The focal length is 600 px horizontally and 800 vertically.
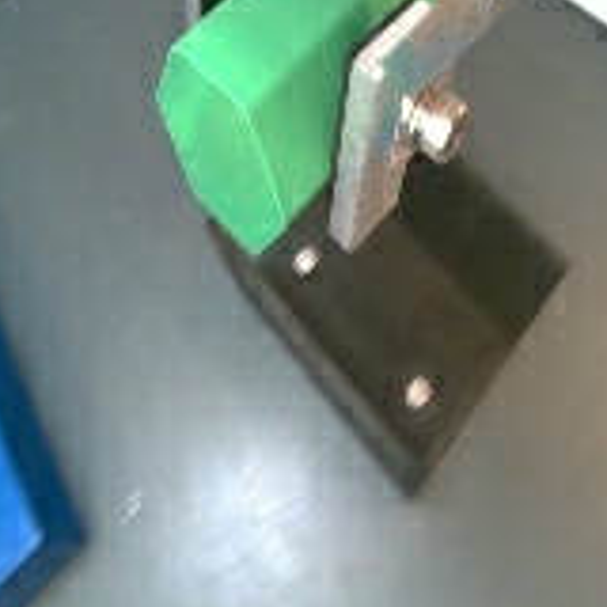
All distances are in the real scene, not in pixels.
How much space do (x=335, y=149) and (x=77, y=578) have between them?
249mm

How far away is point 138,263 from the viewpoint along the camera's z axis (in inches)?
13.28

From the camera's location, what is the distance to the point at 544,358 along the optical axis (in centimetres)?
30.4

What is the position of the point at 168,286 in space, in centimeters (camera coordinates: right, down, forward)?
(-7.7, -0.7, 33.3)

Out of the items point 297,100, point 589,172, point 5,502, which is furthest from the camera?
point 589,172

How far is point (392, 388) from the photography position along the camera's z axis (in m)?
0.301

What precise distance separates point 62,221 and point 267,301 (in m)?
0.160

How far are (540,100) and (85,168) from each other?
26.6 centimetres

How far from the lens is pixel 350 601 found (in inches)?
11.44

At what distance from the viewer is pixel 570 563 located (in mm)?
284

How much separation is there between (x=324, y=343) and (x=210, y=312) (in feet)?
0.215

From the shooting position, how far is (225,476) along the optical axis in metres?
0.308

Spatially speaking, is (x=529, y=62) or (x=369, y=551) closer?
(x=369, y=551)

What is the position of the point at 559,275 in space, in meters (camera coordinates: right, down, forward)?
(0.114, -0.010, 0.276)

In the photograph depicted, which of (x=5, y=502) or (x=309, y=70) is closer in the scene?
(x=309, y=70)

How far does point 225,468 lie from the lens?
0.309 metres

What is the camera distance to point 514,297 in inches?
11.50

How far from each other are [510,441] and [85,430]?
0.220m

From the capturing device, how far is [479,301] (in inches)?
11.98

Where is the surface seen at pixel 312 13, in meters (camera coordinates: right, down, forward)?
(0.002, -0.048, 0.128)

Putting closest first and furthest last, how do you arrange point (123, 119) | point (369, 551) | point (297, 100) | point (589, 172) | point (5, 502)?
point (297, 100) < point (5, 502) < point (369, 551) < point (589, 172) < point (123, 119)

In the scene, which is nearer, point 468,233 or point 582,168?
point 468,233

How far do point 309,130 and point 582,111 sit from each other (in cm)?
25.3
